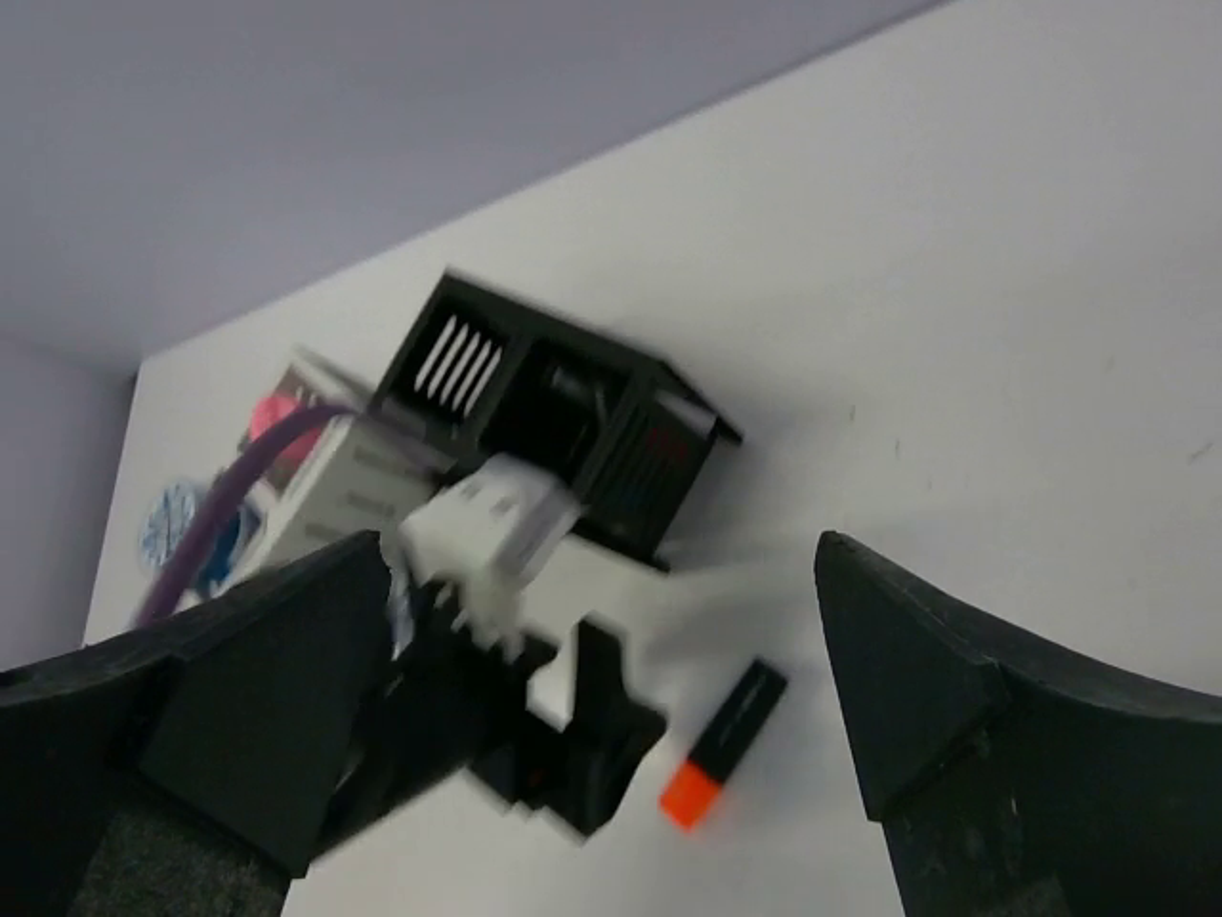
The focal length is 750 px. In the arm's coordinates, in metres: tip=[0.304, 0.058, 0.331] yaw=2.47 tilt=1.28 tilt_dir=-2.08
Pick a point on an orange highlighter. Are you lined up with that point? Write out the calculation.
Orange highlighter: pixel (745, 711)
Going straight down, the gripper lands at: (895, 673)
Offset right in the image: about -0.083 m
Offset up in the image: about -0.018 m
Image right, in the arm's axes = (cos(yaw), sin(yaw)) = (cos(2.47), sin(2.47)) = (-0.783, 0.622)
Image up, in the arm's axes = (-sin(yaw), cos(yaw)) = (-0.622, -0.783)
Move = offset right * image right + offset up * image up = -0.083 * (-0.783, 0.622) + (-0.018) * (-0.622, -0.783) = (0.076, -0.038) m
Goal = tip + move = (0.304, 0.058) + (0.076, -0.038) = (0.380, 0.020) m
Length of the move = sqrt(0.076^2 + (-0.038)^2) = 0.085 m
Lined up (within 0.02 m)? 0.085 >= 0.02, so no
